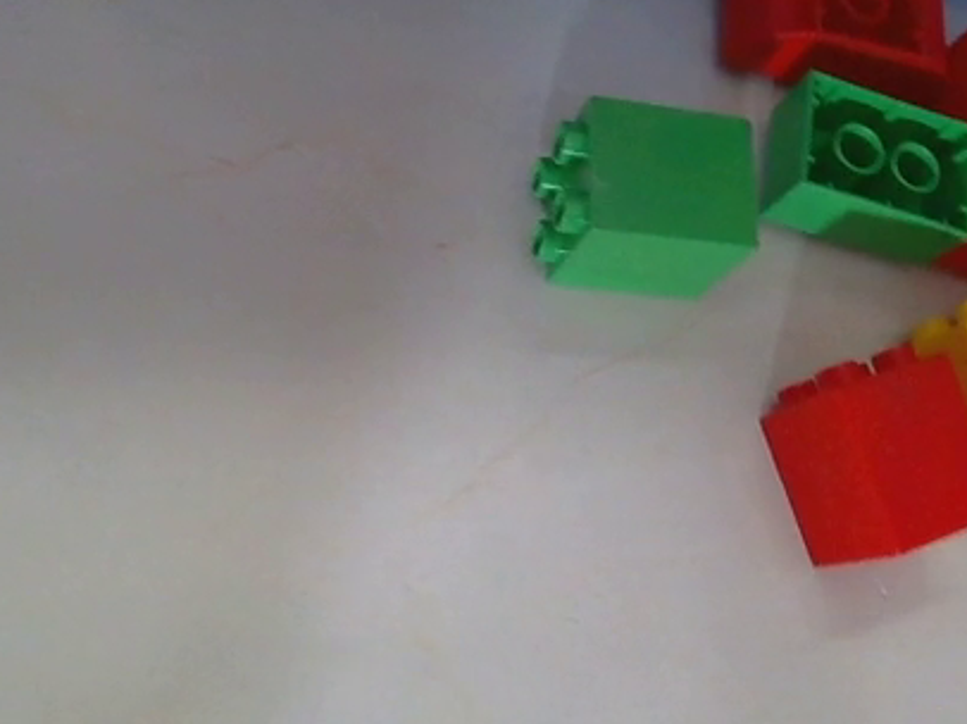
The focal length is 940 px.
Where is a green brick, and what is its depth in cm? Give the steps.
Position in the image: (651, 196)
Edges: (535, 186), (758, 210)
Size in pixels = sqrt((758 - 535)^2 + (210 - 186)^2) = 224 px
True size: about 5.0 cm
Depth = focal length * true size / size in pixels = 940 * 5.0 / 224 = 21.0 cm
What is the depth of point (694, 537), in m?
0.218
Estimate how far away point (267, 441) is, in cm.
19.9
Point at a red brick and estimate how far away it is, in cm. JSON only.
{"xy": [882, 451], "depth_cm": 19.8}
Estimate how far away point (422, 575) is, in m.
0.201
